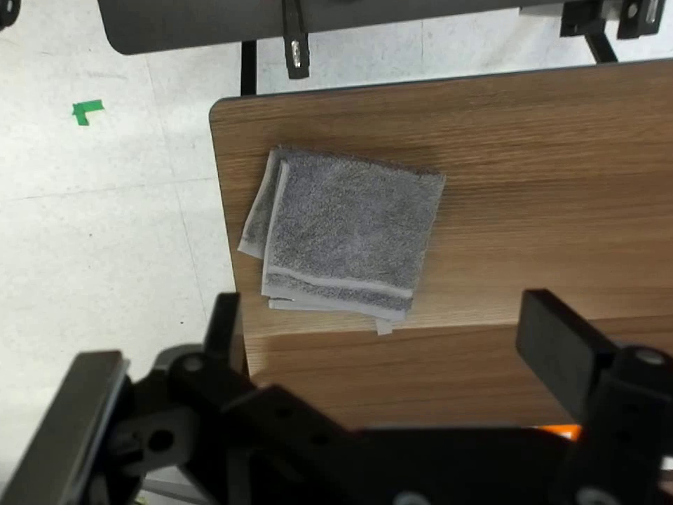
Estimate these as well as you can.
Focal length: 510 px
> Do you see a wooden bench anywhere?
Yes.
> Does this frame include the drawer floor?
No.
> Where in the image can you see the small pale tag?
(384, 327)
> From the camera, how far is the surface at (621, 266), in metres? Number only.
0.581
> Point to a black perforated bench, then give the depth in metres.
No black perforated bench in this image.
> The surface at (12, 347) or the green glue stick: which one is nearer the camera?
Green glue stick not found.
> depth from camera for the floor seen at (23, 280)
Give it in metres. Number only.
1.389
